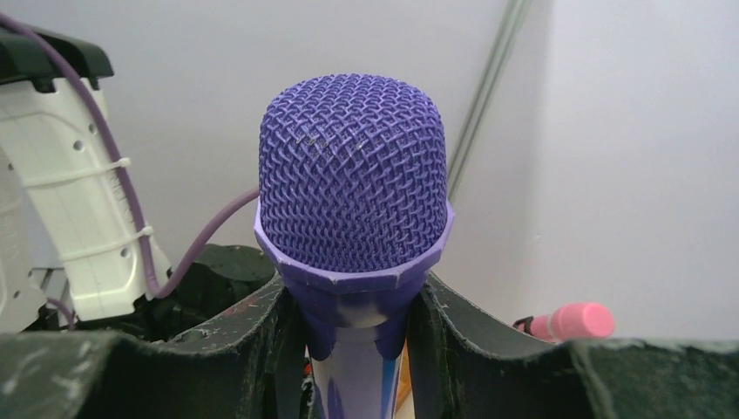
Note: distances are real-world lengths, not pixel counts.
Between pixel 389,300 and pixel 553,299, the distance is seven hundred fifteen millimetres.
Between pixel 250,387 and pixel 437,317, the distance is forty-four millimetres.
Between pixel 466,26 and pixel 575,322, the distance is six hundred twenty-three millimetres.
